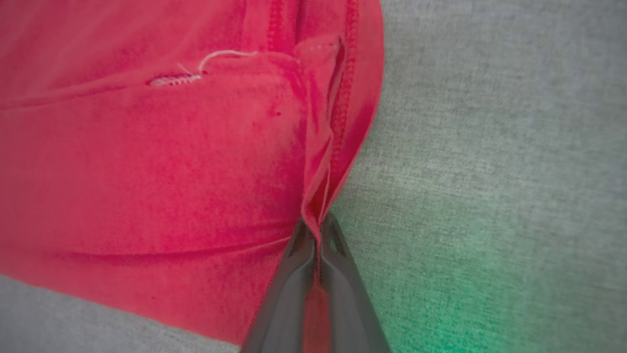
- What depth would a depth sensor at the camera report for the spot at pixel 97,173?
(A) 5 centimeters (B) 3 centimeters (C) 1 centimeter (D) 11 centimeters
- D
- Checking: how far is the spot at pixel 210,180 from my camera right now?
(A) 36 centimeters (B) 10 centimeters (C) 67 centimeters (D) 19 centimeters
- B
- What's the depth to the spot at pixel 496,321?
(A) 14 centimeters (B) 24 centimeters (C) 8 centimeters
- C
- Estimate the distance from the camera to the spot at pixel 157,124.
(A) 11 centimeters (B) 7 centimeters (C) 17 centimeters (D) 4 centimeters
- A
